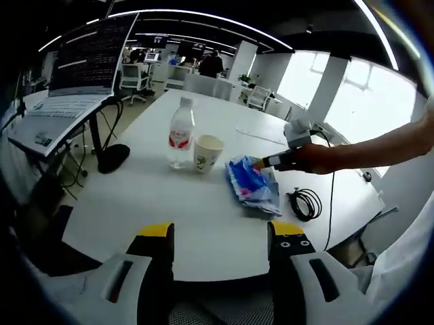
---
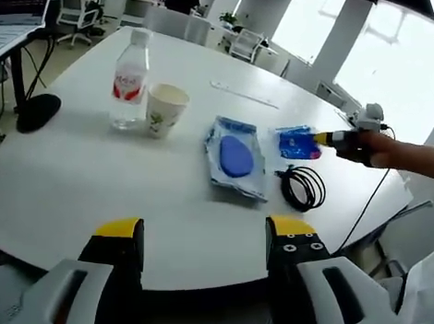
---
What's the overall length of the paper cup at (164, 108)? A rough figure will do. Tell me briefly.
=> Best guess, 9 cm.
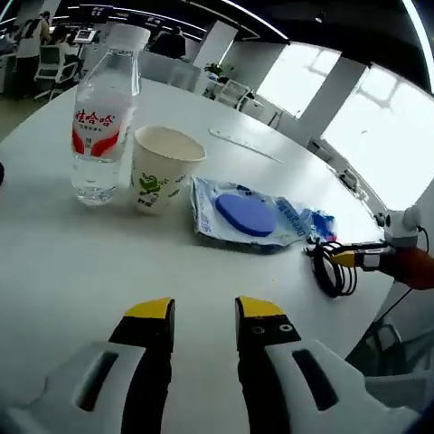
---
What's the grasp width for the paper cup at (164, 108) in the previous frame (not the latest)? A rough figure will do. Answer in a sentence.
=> It's about 6 cm across.
